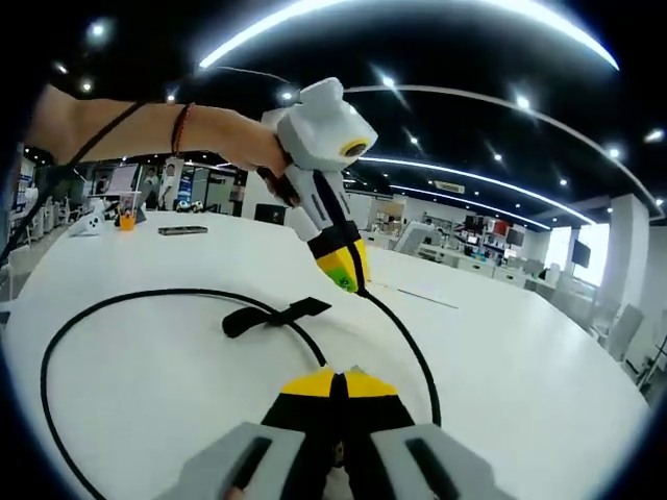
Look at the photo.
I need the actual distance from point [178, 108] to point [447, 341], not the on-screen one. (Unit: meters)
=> Around 0.381 m.
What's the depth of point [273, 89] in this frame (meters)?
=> Around 2.393 m.
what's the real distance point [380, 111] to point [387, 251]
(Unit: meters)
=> Around 3.080 m.
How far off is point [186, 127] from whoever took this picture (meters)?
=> Around 0.146 m.
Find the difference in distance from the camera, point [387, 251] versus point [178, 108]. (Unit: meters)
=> Around 0.805 m.
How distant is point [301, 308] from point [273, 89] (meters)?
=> Around 3.572 m.
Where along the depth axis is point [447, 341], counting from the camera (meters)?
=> Around 0.216 m.
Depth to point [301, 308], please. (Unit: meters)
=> Around 0.243 m.
